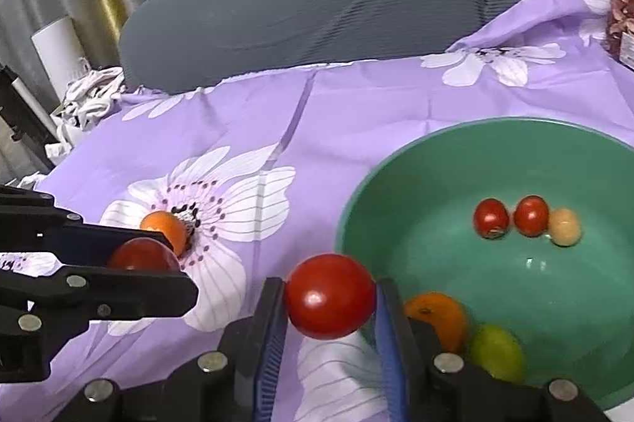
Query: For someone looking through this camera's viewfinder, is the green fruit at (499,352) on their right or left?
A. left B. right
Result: B
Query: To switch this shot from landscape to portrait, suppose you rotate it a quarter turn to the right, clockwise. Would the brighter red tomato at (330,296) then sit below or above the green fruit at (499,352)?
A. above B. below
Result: A
